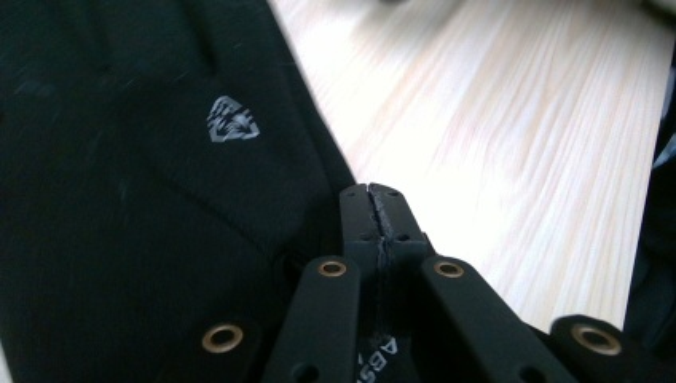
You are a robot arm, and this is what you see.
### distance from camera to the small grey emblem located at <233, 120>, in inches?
4.2

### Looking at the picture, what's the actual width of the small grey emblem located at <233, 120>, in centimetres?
1.3

